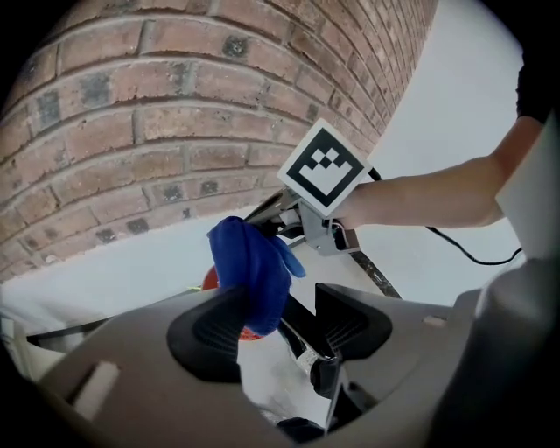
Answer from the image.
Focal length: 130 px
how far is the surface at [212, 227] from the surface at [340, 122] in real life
48.1 cm.
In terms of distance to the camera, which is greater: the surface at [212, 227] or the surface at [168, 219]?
The surface at [212, 227].
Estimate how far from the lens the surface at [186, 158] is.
18.4 cm.
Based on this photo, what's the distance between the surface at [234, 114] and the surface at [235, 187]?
15.7 cm.
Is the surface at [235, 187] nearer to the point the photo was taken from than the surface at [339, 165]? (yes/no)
No.
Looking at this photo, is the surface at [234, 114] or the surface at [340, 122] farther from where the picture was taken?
The surface at [340, 122].
